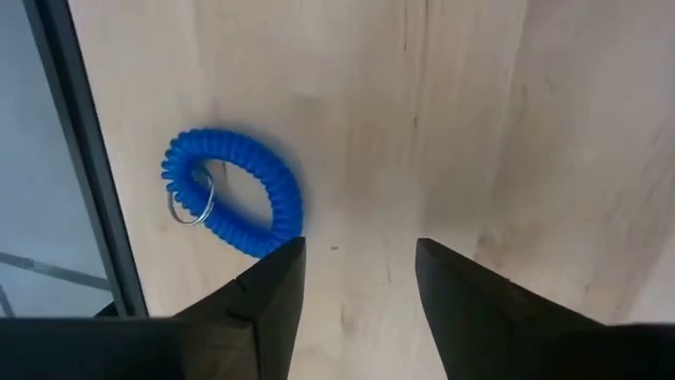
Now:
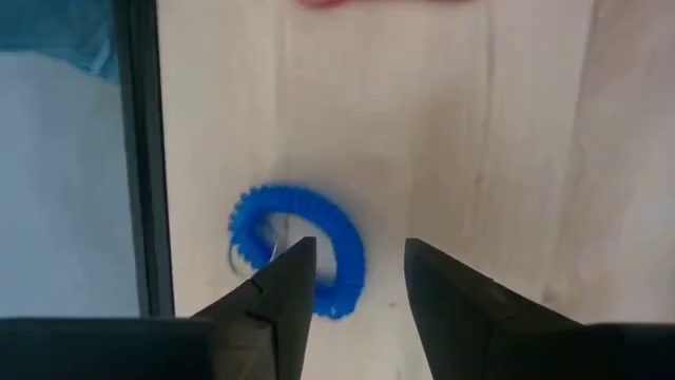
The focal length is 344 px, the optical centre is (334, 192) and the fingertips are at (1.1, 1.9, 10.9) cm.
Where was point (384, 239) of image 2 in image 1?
[320, 184]
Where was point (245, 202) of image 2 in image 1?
[176, 149]
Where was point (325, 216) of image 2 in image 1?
[258, 162]
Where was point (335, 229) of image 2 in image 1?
[270, 175]
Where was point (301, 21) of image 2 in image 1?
out of view
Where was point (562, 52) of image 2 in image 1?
out of view
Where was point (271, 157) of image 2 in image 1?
[198, 103]
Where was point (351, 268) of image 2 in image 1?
[288, 214]
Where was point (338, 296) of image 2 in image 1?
[275, 240]
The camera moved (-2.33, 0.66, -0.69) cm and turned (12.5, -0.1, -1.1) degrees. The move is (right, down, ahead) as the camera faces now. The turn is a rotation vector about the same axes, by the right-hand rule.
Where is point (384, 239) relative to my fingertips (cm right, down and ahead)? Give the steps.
Match in image 1: (320, 184)
Lens distortion: small
With the camera's turn undone = (320, 184) rotated by (-12.5, 0.1, 1.1) degrees = (320, 260)
Disparity in x = 320 - 384 = -64 px
Pixels from centre = 320 - 334 = -14 px
Depth = (focal length · move right - pixels from centre · move ahead) / disparity = (344 · (-2.33) - (-14) · (-0.69)) / (-64) = (-801.52 - 9.66) / (-64) = -811.18 / (-64) = 12.7 cm
Right of the camera = (x - centre x) · depth / focal length = (384 - 334) · 12.7 / 344 = 1.8 cm
Down from the camera = (y - centre y) · depth / focal length = (239 - 192) · 12.7 / 344 = 1.7 cm
From the fingertips = (right, down, depth) - fingertips = (1.8, 1.7, 12.7) - (1.1, 1.9, 10.9) = (0.7, -0.2, 1.8) cm
Would closing now pinch that exact spot? no
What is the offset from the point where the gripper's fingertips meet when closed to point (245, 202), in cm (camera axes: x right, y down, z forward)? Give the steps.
Match in image 1: (176, 149)
Lens distortion: small
With the camera's turn undone = (176, 149) rotated by (-12.5, 0.1, 1.1) degrees = (178, 221)
Disparity in x = 178 - 245 = -67 px
Pixels from centre = 178 - 334 = -156 px
Depth = (focal length · move right - pixels from centre · move ahead) / disparity = (344 · (-2.33) - (-156) · (-0.69)) / (-67) = (-801.52 - 107.64) / (-67) = -909.16 / (-67) = 13.6 cm
Right of the camera = (x - centre x) · depth / focal length = (245 - 334) · 13.6 / 344 = -3.5 cm
Down from the camera = (y - centre y) · depth / focal length = (202 - 192) · 13.6 / 344 = 0.4 cm
From the fingertips = (right, down, depth) - fingertips = (-3.5, 0.4, 13.6) - (1.1, 1.9, 10.9) = (-4.6, -1.5, 2.7) cm
Would closing now pinch that exact spot? no
